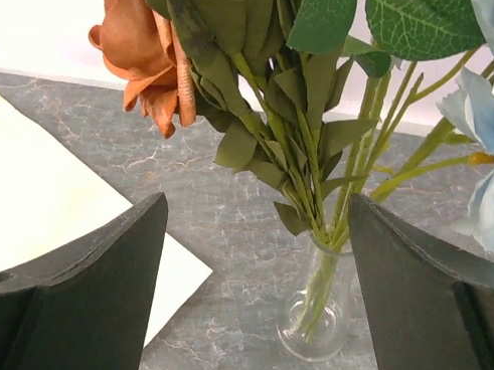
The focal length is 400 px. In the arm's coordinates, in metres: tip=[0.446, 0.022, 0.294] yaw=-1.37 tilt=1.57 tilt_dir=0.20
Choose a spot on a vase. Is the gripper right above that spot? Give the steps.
Vase: at (317, 301)
Spot straight below the gripper: (264, 367)
Gap right in the image ≈ 0.040 m
Gap up in the image ≈ 0.022 m
Image right, in the arm's axes = (cos(yaw), sin(yaw)) = (cos(-1.37), sin(-1.37)) = (0.199, -0.980)
Image up, in the arm's axes = (-sin(yaw), cos(yaw)) = (0.980, 0.199)
Move = gap right · image right + gap up · image up = 0.040 · (0.199, -0.980) + 0.022 · (0.980, 0.199) = (0.030, -0.035) m
Target = tip + move = (0.446, 0.022) + (0.030, -0.035) = (0.476, -0.013) m
Distance to move = √(0.030² + (-0.035)²) = 0.046 m
Lined up (within 0.02 m)? 0.046 ≥ 0.02, so no
